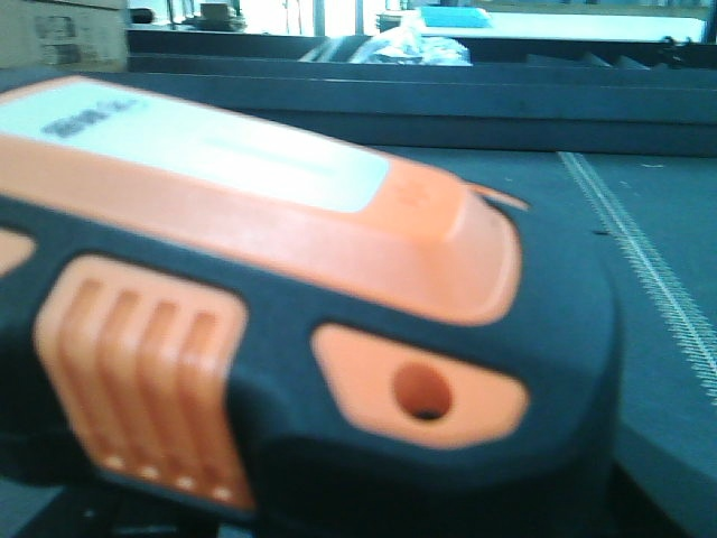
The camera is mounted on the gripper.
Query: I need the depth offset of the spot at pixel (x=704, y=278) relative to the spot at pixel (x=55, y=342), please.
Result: 38.2 cm.
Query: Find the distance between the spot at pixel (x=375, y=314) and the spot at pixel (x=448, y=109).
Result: 66.1 cm.
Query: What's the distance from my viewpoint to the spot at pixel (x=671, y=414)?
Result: 31.6 cm.
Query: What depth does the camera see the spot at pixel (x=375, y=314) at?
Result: 6.3 cm.
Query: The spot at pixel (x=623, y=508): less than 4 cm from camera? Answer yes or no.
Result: No.
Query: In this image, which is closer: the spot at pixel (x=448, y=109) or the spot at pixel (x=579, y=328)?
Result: The spot at pixel (x=579, y=328).
